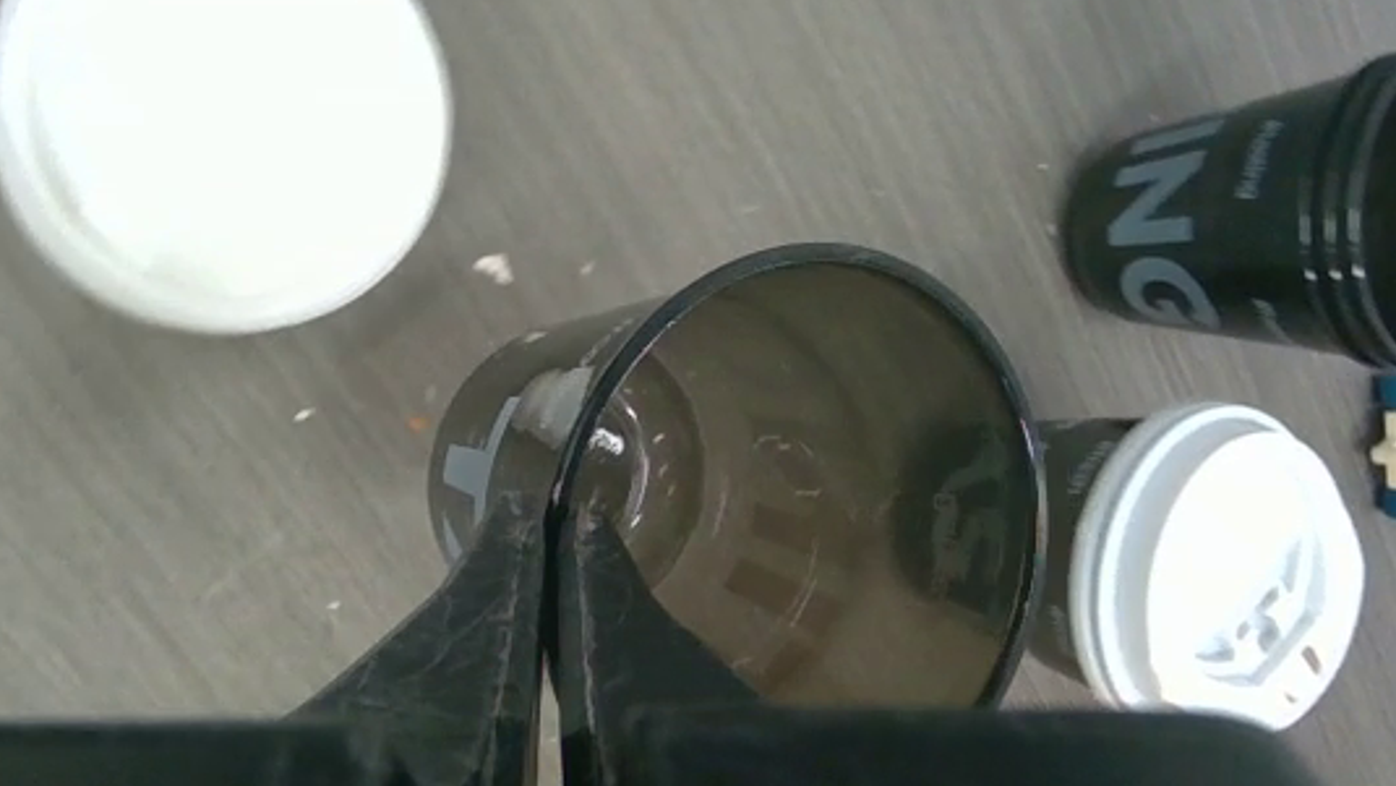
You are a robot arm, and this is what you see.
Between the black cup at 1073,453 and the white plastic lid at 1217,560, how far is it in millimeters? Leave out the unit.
43
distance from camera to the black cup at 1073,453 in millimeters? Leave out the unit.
302
